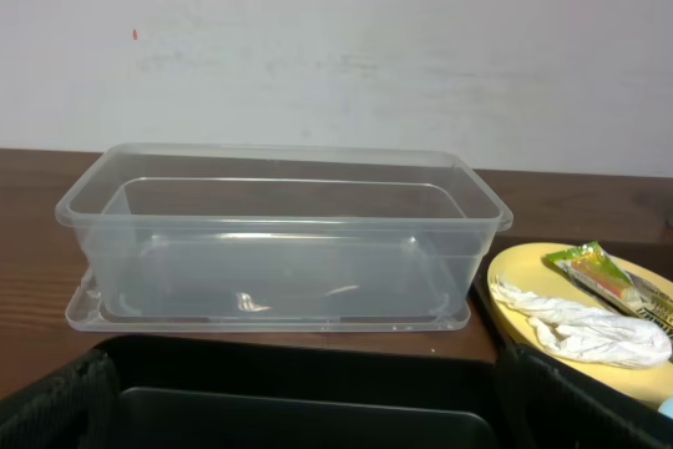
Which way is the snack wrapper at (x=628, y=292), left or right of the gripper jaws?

Right.

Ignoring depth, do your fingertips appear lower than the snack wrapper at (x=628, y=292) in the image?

Yes.

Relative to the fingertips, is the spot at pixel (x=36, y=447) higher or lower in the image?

Lower.

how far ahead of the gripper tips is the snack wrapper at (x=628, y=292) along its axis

22.5 cm.

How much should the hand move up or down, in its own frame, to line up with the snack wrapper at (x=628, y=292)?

13.9 cm down.

